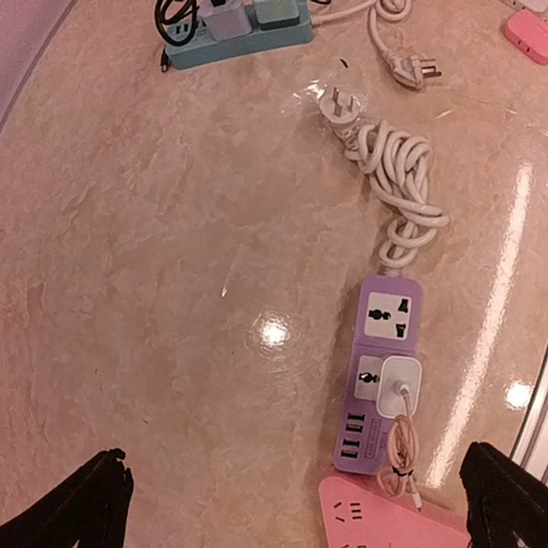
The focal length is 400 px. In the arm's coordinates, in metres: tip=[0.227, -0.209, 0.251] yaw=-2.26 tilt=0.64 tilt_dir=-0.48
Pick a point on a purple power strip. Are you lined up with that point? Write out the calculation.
Purple power strip: at (389, 311)
Where the gripper would land, going straight down: (336, 381)
Error right in the image ≈ 0.044 m
Error up in the image ≈ 0.056 m
Image right, in the arm's axes = (cos(yaw), sin(yaw)) = (cos(-2.26), sin(-2.26)) = (-0.636, -0.772)
Image up, in the arm's axes = (-sin(yaw), cos(yaw)) = (0.772, -0.636)
Move = error right × image right + error up × image up = 0.044 × (-0.636, -0.772) + 0.056 × (0.772, -0.636) = (0.015, -0.070) m
New position = tip + move = (0.227, -0.209) + (0.015, -0.070) = (0.242, -0.279) m
Distance to move = √(0.015² + (-0.070)²) = 0.072 m
Lined up (within 0.02 m)? 0.072 ≥ 0.02, so no
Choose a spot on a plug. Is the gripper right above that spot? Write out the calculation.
Plug: at (412, 71)
Where the gripper would land, going straight down: (336, 381)
Error right in the image ≈ 0.089 m
Error up in the image ≈ 0.278 m
Image right, in the arm's axes = (cos(yaw), sin(yaw)) = (cos(-2.26), sin(-2.26)) = (-0.636, -0.772)
Image up, in the arm's axes = (-sin(yaw), cos(yaw)) = (0.772, -0.636)
Move = error right × image right + error up × image up = 0.089 × (-0.636, -0.772) + 0.278 × (0.772, -0.636) = (0.158, -0.246) m
New position = tip + move = (0.227, -0.209) + (0.158, -0.246) = (0.385, -0.455) m
Distance to move = √(0.158² + (-0.246)²) = 0.292 m
Lined up (within 0.02 m)? 0.292 ≥ 0.02, so no
